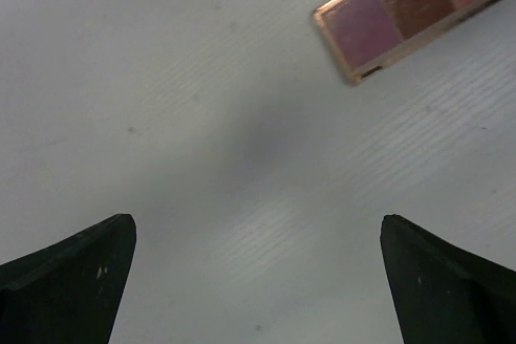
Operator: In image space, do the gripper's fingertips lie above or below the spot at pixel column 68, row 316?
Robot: above
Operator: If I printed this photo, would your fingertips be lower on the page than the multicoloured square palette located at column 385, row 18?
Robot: yes
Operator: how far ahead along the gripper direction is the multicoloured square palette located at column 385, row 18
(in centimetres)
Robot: 12.3 centimetres
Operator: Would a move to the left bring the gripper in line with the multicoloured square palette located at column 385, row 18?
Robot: no
